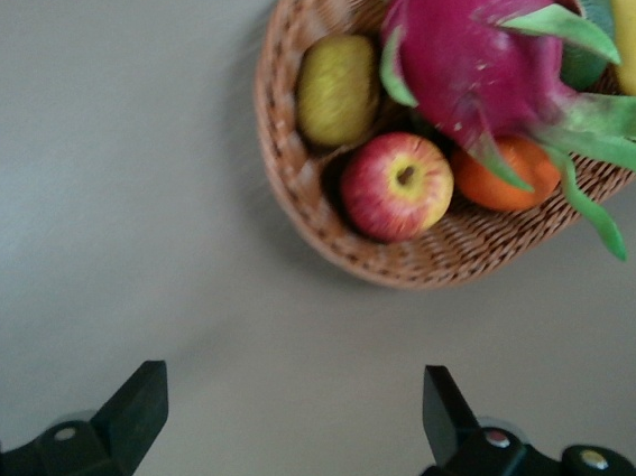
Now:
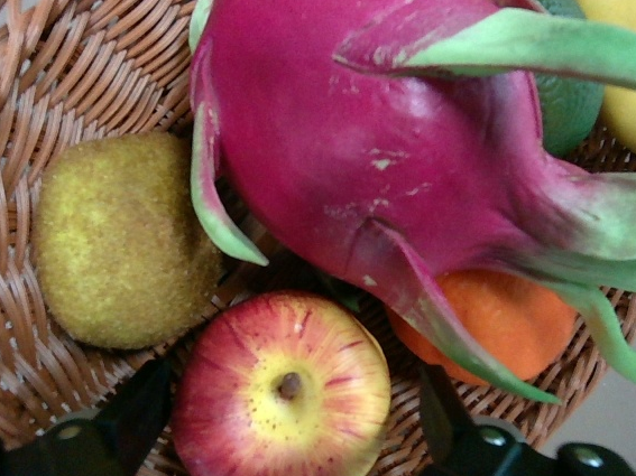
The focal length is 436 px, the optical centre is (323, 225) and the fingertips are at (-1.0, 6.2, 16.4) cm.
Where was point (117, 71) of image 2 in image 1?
out of view
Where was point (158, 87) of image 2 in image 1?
[352, 10]
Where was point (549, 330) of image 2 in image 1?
[540, 182]
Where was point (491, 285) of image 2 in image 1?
[515, 149]
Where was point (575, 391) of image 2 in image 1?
[548, 228]
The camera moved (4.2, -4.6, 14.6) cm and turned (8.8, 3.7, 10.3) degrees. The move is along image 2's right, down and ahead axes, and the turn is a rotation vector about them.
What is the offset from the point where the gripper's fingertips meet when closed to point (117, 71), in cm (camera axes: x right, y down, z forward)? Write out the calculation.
In image 1: out of view, so can't triangulate
Depth by eye: about 14.8 cm
Right of the camera = (x - centre x) * depth / focal length = (117 - 323) * 14.8 / 436 = -7.0 cm
Down from the camera = (y - centre y) * depth / focal length = (71 - 225) * 14.8 / 436 = -5.2 cm
Offset = (right, down, depth) - fingertips = (-7.0, -5.2, 14.8) - (-1.0, 6.2, 16.4) = (-6.0, -11.4, -1.6) cm
Between the fingers? no
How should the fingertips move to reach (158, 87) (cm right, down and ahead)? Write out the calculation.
In image 1: (352, 10)
Lens distortion: small
Corrected for the turn = (352, 10) rotated by (-8.8, -3.7, -10.3) degrees = (292, 88)
Disparity in x = 292 - 158 = 134 px
Pixels from centre = 292 - 323 = -31 px
Depth = (focal length * move right - pixels from centre * move ahead) / disparity = (436 * 4.2 - (-31) * 14.6) / 134 = (1831.2 - (-452.6)) / 134 = 2283.8 / 134 = 17.0 cm
Right of the camera = (x - centre x) * depth / focal length = (158 - 323) * 17.0 / 436 = -6.4 cm
Down from the camera = (y - centre y) * depth / focal length = (87 - 225) * 17.0 / 436 = -5.4 cm
Offset = (right, down, depth) - fingertips = (-6.4, -5.4, 17.0) - (-1.0, 6.2, 16.4) = (-5.4, -11.6, 0.6) cm
Between the fingers? no
